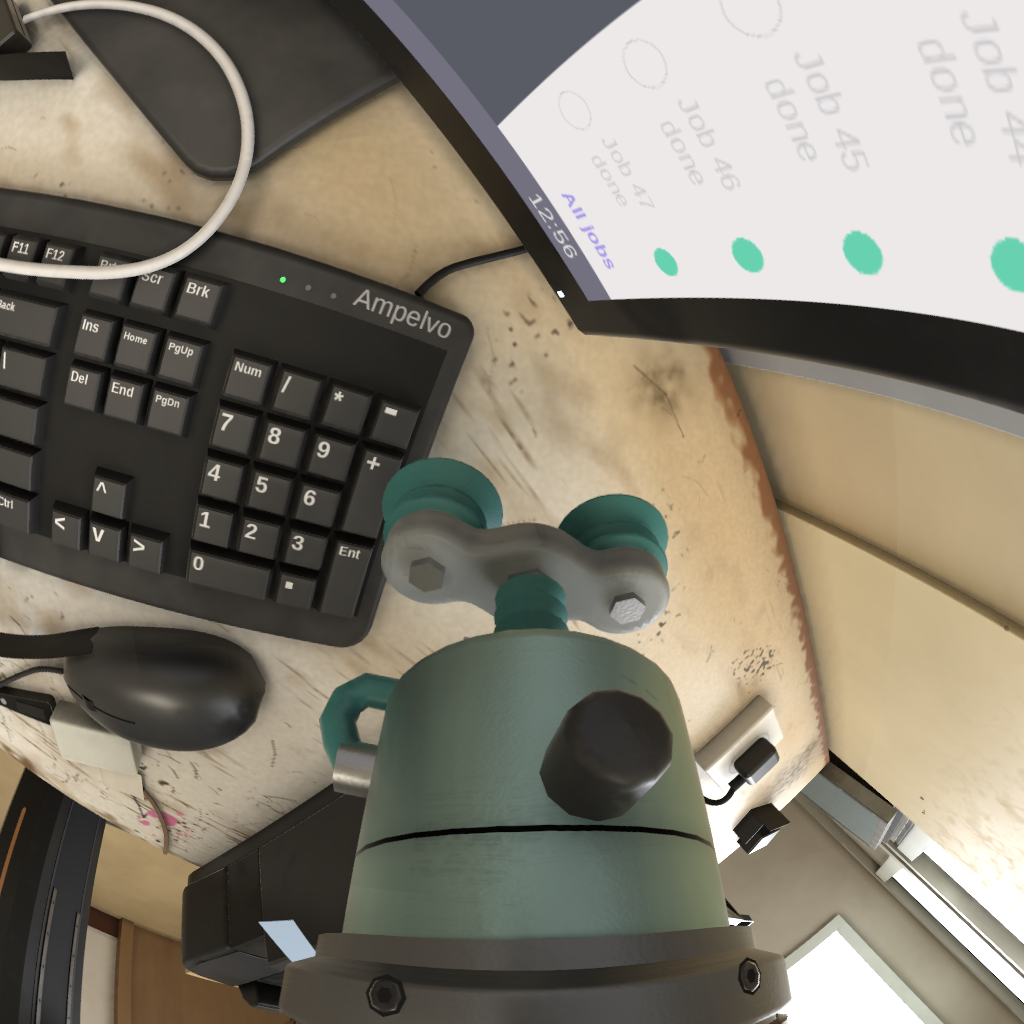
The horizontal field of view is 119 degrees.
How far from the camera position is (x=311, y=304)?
6.09 inches

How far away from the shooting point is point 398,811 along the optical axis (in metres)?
0.05

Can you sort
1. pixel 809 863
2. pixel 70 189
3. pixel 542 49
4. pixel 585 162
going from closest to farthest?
1. pixel 542 49
2. pixel 585 162
3. pixel 70 189
4. pixel 809 863

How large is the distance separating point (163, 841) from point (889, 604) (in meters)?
0.51

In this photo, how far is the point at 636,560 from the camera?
0.367ft

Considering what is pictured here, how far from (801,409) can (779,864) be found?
2.22 m

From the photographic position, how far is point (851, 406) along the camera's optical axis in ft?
0.63

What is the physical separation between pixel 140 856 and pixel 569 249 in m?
2.02

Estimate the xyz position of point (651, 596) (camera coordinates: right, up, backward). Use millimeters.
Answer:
(34, -20, -114)

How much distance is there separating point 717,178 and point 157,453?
191 millimetres

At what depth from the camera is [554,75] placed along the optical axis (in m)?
0.07

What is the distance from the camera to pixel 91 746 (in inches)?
6.64

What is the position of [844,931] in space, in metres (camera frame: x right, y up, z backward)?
(1.282, -1.617, -1.076)

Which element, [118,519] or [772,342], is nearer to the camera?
[772,342]

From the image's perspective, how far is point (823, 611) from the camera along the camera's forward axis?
0.34 metres

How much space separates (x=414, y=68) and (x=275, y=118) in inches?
2.87

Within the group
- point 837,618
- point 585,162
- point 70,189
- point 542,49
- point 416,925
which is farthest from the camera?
point 837,618

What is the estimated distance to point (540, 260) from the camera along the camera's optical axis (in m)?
0.13

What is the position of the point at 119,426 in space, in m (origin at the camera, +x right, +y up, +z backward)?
(-0.147, 0.032, -0.141)

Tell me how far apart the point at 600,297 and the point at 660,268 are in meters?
0.03

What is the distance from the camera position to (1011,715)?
167 millimetres

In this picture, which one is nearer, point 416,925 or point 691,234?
point 416,925

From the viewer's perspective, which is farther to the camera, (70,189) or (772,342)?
(70,189)
